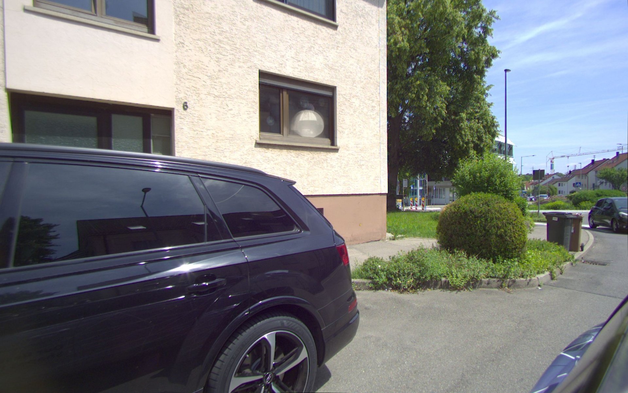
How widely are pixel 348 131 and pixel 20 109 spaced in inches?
230

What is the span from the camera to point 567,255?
265 inches

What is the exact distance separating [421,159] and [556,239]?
11.3m

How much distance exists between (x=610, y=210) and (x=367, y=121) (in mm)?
13566

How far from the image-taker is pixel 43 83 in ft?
14.7

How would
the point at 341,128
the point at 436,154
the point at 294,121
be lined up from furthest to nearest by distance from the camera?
the point at 436,154
the point at 341,128
the point at 294,121

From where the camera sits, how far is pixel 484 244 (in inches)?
223

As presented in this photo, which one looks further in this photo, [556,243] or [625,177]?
[625,177]

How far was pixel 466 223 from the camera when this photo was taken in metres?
5.84

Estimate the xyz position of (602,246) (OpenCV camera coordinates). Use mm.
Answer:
(8325, 1467, 9221)

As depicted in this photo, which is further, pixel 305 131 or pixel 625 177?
pixel 625 177

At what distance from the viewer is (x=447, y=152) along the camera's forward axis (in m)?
17.6

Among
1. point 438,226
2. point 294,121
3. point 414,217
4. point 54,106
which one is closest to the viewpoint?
point 54,106

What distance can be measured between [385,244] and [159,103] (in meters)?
5.62

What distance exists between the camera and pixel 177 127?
217 inches

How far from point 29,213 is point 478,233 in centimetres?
599

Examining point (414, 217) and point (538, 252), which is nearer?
point (538, 252)

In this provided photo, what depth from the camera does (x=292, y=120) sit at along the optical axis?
7.04 metres

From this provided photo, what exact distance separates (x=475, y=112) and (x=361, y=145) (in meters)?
11.9

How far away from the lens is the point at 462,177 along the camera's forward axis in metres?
13.1

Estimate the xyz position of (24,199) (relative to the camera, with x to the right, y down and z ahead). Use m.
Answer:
(-1.27, 0.03, 1.45)

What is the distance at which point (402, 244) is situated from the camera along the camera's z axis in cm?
796

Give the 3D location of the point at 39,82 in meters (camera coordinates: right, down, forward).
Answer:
(-3.70, -1.45, 4.45)
